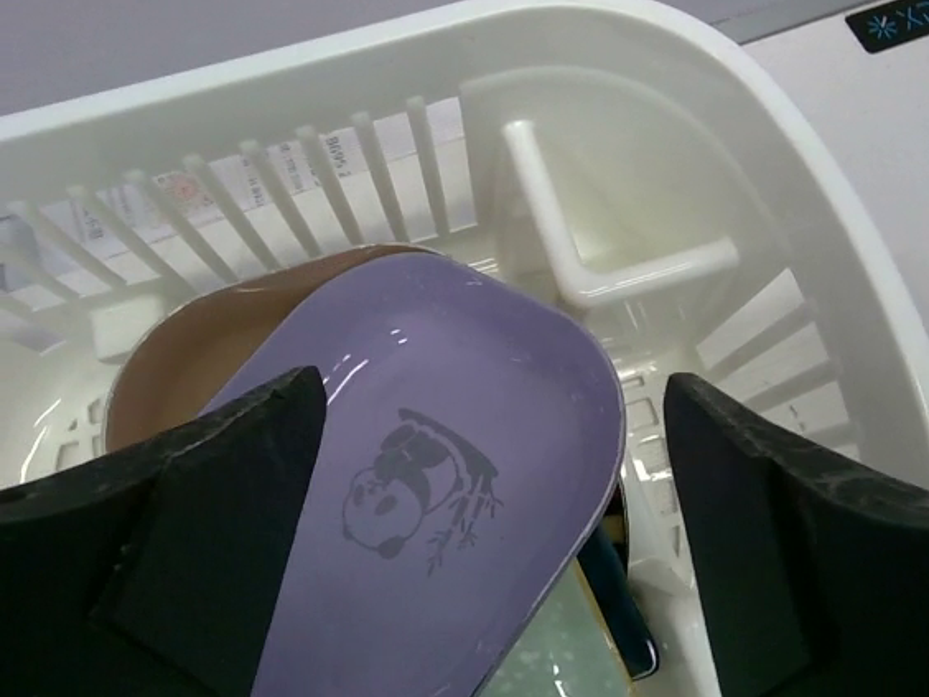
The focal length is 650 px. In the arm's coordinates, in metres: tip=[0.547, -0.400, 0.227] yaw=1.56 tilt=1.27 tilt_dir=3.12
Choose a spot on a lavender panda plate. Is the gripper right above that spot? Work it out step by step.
Lavender panda plate: pixel (429, 472)
Spot straight below the gripper: (493, 437)
Error right in the image ≈ -0.020 m
Error up in the image ≈ -0.011 m
Image right, in the arm's axes = (cos(yaw), sin(yaw)) = (cos(1.56), sin(1.56)) = (0.011, 1.000)
Image up, in the arm's axes = (-sin(yaw), cos(yaw)) = (-1.000, 0.011)
Move = error right × image right + error up × image up = -0.020 × (0.011, 1.000) + (-0.011) × (-1.000, 0.011) = (0.011, -0.020) m
New position = tip + move = (0.547, -0.400) + (0.011, -0.020) = (0.558, -0.420) m
Distance to move = √(0.011² + (-0.020)²) = 0.023 m
Lined up (within 0.02 m)? 0.023 ≥ 0.02, so no
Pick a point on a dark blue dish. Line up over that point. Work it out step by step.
Dark blue dish: pixel (611, 587)
Spot straight below the gripper: (493, 437)
Error right in the image ≈ 0.045 m
Error up in the image ≈ -0.046 m
Image right, in the arm's axes = (cos(yaw), sin(yaw)) = (cos(1.56), sin(1.56)) = (0.011, 1.000)
Image up, in the arm's axes = (-sin(yaw), cos(yaw)) = (-1.000, 0.011)
Move = error right × image right + error up × image up = 0.045 × (0.011, 1.000) + (-0.046) × (-1.000, 0.011) = (0.046, 0.044) m
New position = tip + move = (0.547, -0.400) + (0.046, 0.044) = (0.593, -0.356) m
Distance to move = √(0.046² + 0.044²) = 0.064 m
Already lined up (within 0.02 m)? 0.064 ≥ 0.02, so no
